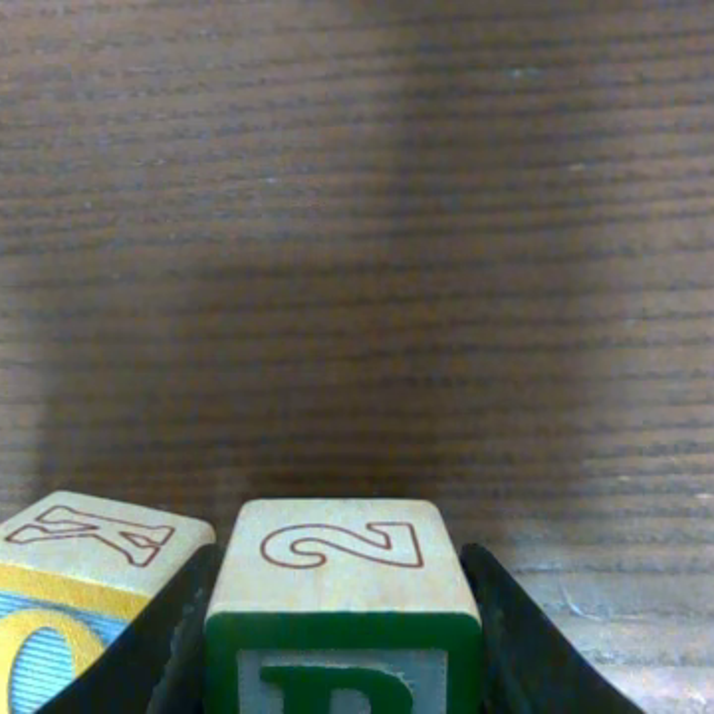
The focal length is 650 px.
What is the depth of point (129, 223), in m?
0.108
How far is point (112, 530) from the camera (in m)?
0.099
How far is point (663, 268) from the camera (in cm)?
10.5
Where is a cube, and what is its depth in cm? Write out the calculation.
Location: (346, 633)
Edge pixels: (209, 606), (475, 606)
Apparent span = 475 − 209 = 266 px
Physical span ≈ 2.9 cm
Distance = focal length × physical span / apparent span = 650 × 2.9 / 266 = 7.1 cm
